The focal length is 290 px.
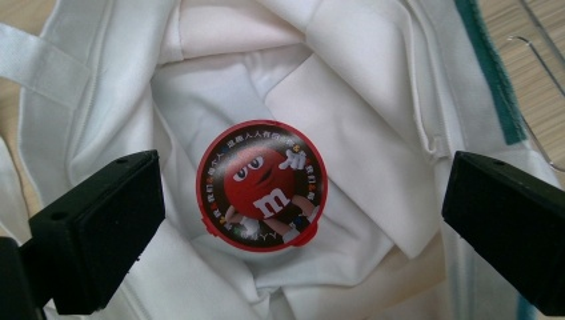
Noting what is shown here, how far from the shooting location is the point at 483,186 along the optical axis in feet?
0.255

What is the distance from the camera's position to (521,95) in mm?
223

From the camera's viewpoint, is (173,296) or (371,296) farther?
(371,296)

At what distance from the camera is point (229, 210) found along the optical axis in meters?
0.138

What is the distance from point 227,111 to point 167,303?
130mm

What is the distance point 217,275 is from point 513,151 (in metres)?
0.150

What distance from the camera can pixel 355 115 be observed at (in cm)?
21.3

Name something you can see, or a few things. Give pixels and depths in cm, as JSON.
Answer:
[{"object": "small round tub", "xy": [261, 184], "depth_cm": 13.7}]

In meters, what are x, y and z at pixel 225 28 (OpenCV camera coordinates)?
(-0.040, -0.093, 0.204)

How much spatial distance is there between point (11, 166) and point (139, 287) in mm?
164

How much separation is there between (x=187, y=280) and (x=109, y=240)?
95mm

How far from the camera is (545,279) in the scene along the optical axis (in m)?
0.064

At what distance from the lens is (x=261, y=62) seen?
223 mm

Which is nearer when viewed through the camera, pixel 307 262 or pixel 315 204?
pixel 315 204

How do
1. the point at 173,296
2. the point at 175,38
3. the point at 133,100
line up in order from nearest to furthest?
the point at 173,296 → the point at 133,100 → the point at 175,38

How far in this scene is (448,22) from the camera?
0.506 ft

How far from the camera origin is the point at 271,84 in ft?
0.736

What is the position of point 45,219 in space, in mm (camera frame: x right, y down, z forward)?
(-46, 12, 56)
